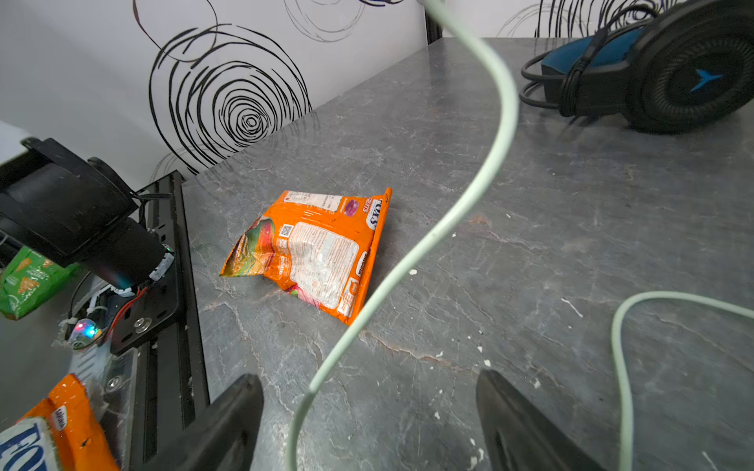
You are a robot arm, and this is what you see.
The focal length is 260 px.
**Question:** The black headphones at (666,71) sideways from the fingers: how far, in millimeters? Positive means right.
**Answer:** +256

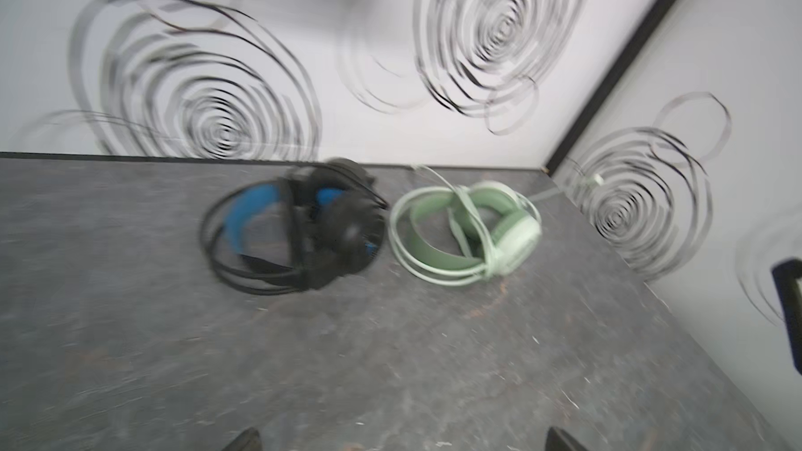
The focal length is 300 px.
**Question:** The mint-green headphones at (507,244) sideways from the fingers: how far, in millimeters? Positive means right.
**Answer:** +152

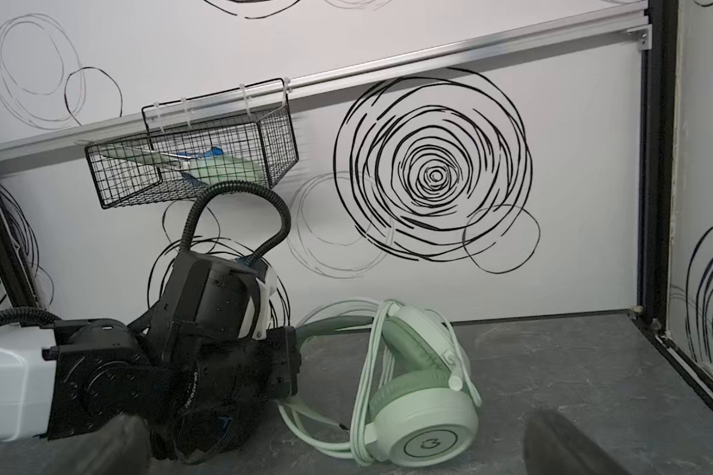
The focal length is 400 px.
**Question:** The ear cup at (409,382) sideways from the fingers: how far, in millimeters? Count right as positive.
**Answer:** +76

